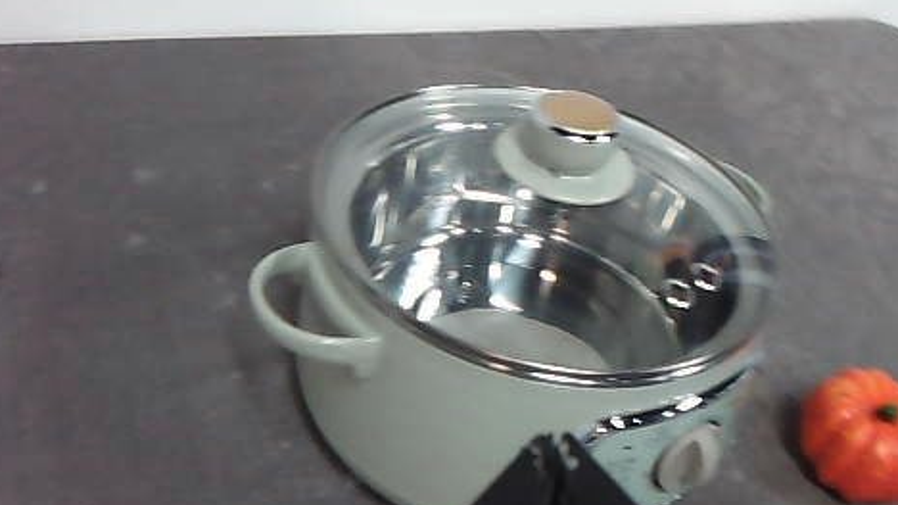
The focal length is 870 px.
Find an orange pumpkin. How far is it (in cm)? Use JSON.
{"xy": [874, 438], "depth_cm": 48.9}
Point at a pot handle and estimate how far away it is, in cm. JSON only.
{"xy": [357, 352], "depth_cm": 37.2}
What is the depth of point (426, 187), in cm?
50.0
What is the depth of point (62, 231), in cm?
55.8
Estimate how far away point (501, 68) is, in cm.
85.1
